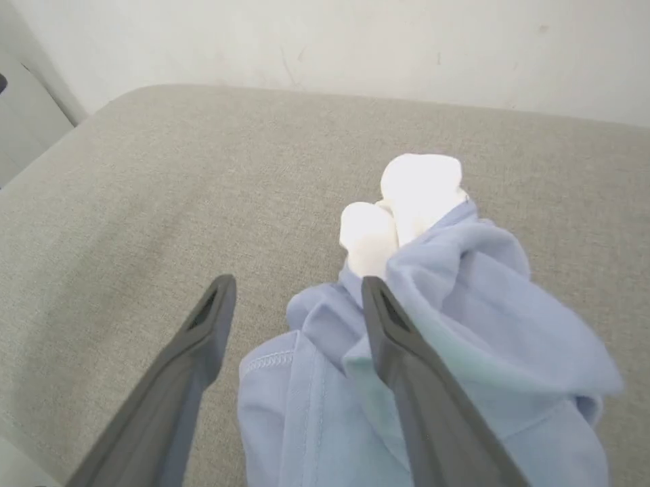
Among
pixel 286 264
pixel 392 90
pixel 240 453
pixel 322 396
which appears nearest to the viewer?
pixel 322 396

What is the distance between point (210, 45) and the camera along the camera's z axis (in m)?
0.631

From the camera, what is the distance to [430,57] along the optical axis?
50.9 centimetres

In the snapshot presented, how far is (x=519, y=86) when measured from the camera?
0.496 metres

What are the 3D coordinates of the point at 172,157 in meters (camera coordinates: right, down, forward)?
(-0.173, -0.097, 0.368)

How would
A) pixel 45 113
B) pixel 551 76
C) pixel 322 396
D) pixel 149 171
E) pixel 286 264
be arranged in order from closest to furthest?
pixel 322 396 → pixel 286 264 → pixel 149 171 → pixel 551 76 → pixel 45 113

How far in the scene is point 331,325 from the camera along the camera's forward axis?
0.181 metres

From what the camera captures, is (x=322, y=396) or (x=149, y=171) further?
(x=149, y=171)

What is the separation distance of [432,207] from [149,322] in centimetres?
22.1

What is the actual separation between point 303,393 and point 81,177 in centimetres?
37.4

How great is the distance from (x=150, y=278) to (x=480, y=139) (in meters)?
0.334

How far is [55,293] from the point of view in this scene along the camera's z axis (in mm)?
280

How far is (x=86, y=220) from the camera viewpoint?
12.70 inches

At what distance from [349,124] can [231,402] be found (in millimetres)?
300

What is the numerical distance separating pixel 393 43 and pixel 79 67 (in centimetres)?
82.3

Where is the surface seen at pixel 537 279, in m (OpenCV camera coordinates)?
(0.142, 0.024, 0.234)

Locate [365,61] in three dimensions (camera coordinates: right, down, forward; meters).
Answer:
(0.066, -0.297, 0.547)

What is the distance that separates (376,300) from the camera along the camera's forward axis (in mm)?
98

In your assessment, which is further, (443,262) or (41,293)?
(41,293)

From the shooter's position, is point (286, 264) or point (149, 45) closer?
point (286, 264)

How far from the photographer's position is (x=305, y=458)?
0.147 metres

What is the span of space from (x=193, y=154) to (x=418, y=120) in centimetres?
25.1

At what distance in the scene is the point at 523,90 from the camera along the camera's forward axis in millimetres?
499
